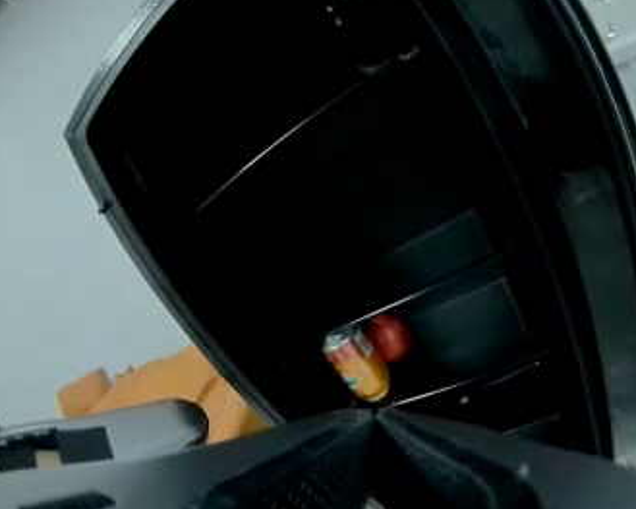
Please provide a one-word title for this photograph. Storage
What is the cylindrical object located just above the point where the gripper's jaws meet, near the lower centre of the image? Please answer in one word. Can
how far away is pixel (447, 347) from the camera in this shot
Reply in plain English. It's 532 millimetres away.
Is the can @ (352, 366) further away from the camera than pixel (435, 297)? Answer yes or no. No
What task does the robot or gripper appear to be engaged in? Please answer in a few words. Reaching into a dark, shelved compartment
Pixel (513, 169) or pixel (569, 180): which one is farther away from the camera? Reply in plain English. Pixel (513, 169) sits farther back.
